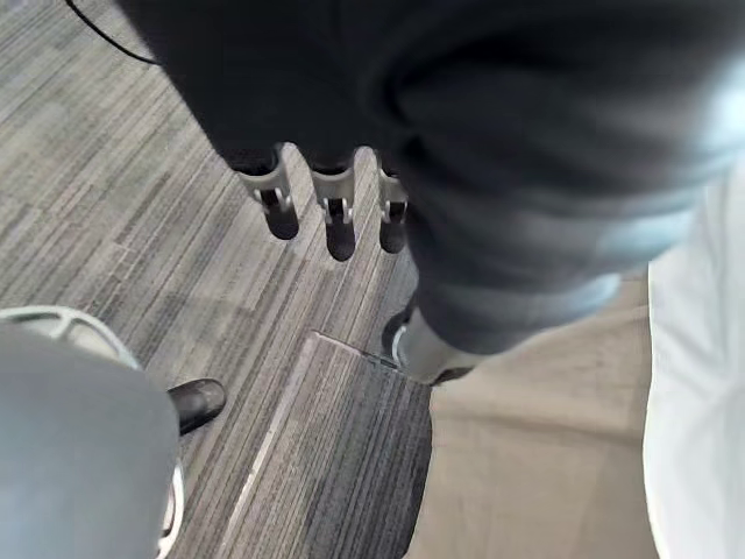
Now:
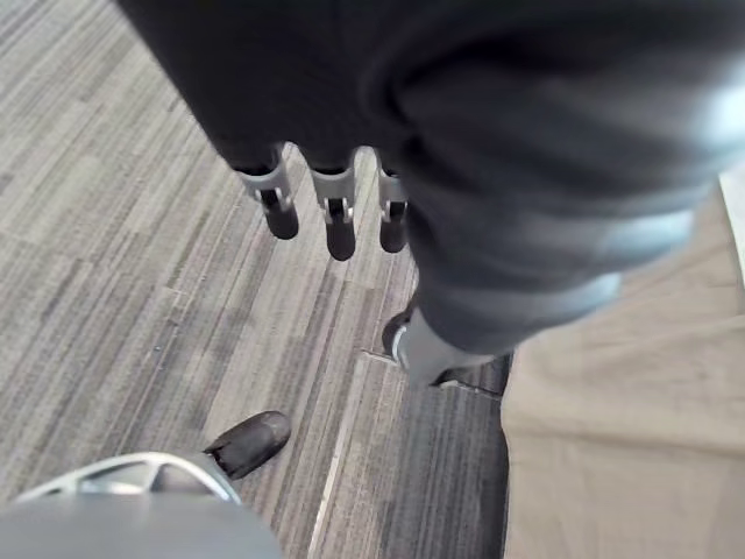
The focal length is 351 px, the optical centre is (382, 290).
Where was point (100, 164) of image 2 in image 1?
[65, 113]
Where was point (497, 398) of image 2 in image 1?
hidden
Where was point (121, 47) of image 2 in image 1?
[104, 1]
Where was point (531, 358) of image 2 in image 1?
hidden
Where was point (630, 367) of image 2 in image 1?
[543, 355]
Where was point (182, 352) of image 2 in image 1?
[121, 310]
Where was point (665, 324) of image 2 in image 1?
hidden
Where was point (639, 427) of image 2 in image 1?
[541, 412]
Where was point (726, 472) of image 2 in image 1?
[607, 454]
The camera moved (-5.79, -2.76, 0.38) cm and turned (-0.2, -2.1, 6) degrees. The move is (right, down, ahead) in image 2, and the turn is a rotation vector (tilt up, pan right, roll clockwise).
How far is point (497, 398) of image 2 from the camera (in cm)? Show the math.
Match in image 1: hidden, so can't triangulate
Depth ≈ 66.5 cm
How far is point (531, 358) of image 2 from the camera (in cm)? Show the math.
Match in image 1: hidden, so can't triangulate
Depth ≈ 44.9 cm
